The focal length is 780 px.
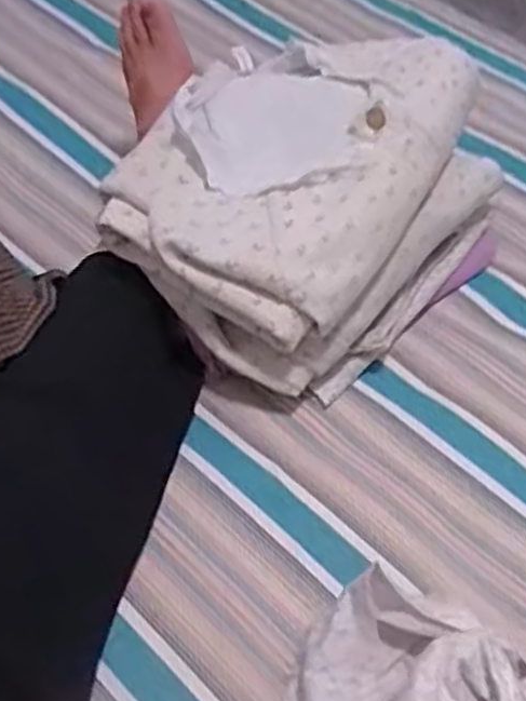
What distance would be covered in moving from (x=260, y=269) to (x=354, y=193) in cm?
11.6

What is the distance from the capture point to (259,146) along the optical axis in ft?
2.43

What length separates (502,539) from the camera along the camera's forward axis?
23.95 inches

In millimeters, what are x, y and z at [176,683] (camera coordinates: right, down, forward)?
(-63, 243, 543)

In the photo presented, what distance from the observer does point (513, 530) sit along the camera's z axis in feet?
2.02

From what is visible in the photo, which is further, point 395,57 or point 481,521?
point 395,57

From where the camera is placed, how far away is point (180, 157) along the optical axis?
2.280 ft

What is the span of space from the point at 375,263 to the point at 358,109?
0.14 m

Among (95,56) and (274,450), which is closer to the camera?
(274,450)

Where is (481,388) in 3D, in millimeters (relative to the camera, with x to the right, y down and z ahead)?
(203, 36, 714)

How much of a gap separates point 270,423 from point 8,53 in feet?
2.48

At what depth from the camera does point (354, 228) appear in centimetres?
65.2

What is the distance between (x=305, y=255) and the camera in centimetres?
63.5

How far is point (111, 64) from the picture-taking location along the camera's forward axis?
3.634ft

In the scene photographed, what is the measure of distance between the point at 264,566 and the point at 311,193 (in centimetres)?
31.2

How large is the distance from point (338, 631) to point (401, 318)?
335 mm

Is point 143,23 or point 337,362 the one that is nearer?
point 337,362

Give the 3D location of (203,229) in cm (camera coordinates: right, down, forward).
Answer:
(-4.5, -9.1, 64.3)

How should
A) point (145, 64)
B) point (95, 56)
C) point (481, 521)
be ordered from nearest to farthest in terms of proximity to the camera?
point (481, 521)
point (145, 64)
point (95, 56)

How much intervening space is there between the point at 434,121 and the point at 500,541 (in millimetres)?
372

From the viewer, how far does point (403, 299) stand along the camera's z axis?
2.423 feet

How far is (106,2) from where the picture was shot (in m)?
1.28

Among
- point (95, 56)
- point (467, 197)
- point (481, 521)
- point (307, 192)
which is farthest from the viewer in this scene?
point (95, 56)
